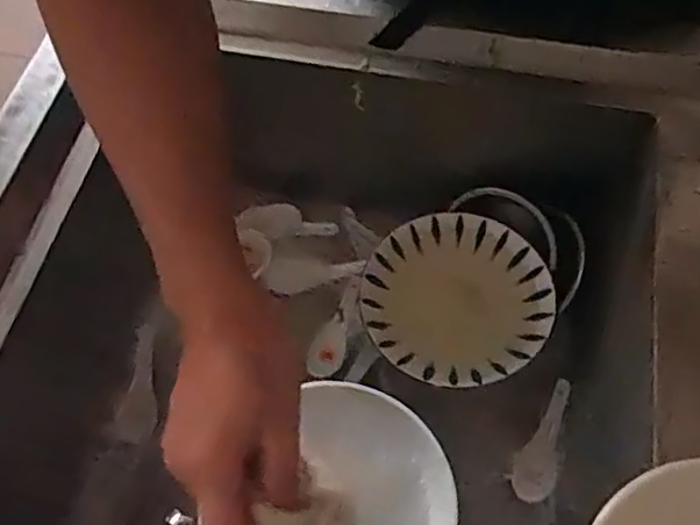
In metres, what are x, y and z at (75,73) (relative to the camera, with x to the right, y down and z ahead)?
(-0.154, -0.106, 0.364)

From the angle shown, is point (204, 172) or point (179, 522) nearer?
point (179, 522)

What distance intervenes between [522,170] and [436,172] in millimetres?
98

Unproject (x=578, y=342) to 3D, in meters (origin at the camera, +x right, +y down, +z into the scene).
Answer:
(0.226, 0.079, 0.651)

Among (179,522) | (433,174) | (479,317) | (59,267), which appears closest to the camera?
(179,522)

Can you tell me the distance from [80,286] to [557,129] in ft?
1.71

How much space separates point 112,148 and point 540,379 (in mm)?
477

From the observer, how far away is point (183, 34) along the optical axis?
379mm

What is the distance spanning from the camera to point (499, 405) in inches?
26.25

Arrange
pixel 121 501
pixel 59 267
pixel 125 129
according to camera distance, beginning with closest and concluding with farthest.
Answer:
pixel 125 129 → pixel 59 267 → pixel 121 501

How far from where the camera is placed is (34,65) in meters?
0.54

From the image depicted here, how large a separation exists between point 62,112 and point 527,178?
0.49 metres

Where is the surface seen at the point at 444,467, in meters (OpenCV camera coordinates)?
(0.071, 0.154, 0.489)

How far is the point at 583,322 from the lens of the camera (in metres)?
0.66

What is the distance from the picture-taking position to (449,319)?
69.6 cm

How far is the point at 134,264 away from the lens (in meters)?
0.60

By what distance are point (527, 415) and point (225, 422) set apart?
0.40 meters

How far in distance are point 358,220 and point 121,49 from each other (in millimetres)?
441

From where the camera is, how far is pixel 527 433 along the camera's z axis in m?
0.64

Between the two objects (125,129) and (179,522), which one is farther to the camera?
(125,129)

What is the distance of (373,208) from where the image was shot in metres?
0.78

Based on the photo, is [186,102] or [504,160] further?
[504,160]

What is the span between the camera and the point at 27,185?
501 millimetres
